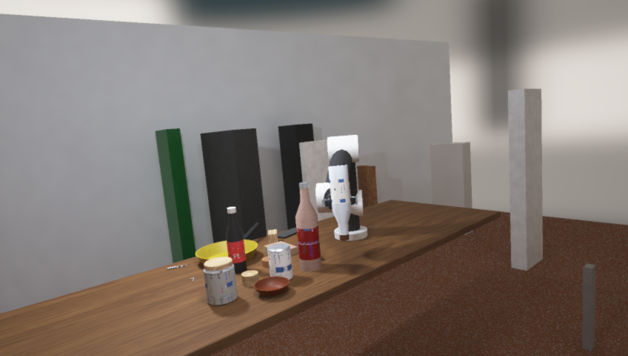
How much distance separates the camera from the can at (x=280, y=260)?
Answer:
roughly 4.0 ft
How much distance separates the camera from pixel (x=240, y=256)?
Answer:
roughly 4.4 ft
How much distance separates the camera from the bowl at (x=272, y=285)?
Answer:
roughly 3.9 ft
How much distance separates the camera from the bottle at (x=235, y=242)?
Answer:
roughly 4.3 ft
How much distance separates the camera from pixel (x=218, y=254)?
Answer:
roughly 5.1 ft
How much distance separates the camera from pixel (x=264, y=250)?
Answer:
roughly 5.1 ft
